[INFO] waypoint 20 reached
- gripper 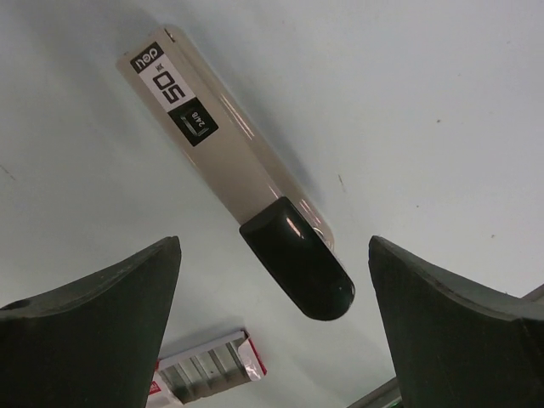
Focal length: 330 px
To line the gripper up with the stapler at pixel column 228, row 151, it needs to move 16mm to the left.
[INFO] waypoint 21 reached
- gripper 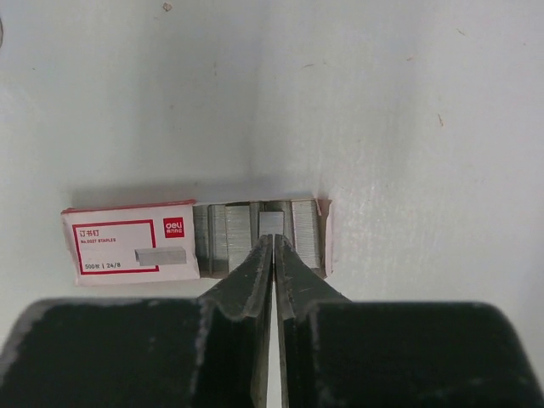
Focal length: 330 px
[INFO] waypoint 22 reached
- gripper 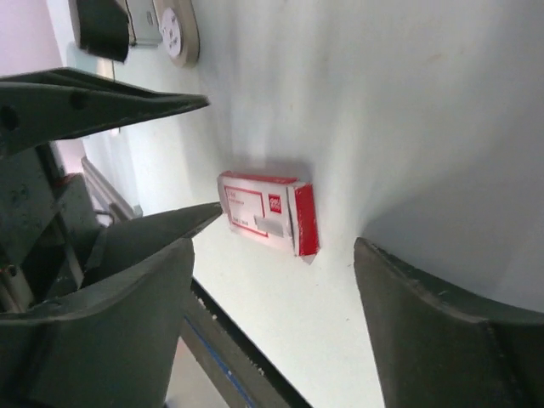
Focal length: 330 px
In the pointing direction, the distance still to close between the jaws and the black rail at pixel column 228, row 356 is 11mm.
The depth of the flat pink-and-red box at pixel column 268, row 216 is 177mm.
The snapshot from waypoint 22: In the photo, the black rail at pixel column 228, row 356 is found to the left of the gripper.
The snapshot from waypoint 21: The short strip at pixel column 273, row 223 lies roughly 20mm from the fingertips.
